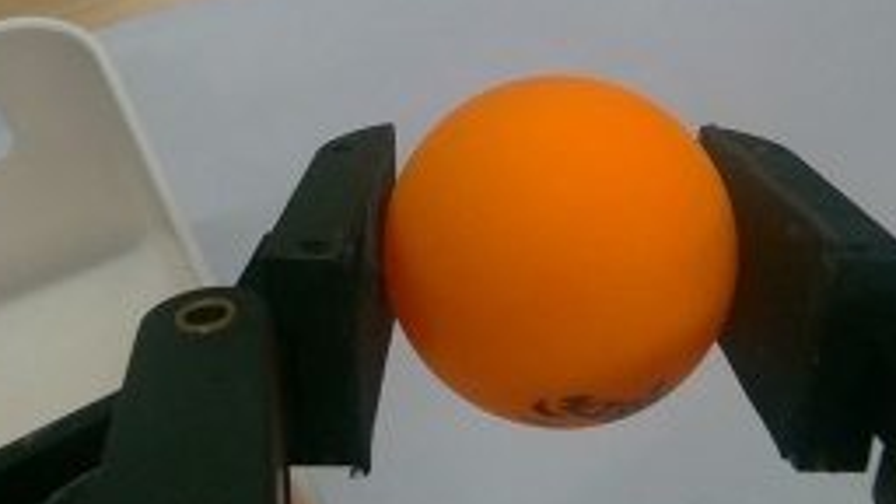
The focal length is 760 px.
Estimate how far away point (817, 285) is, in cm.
7.5
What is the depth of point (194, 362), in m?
0.07
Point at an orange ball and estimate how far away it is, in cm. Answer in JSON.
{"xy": [558, 250], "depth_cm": 7.8}
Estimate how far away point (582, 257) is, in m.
0.08
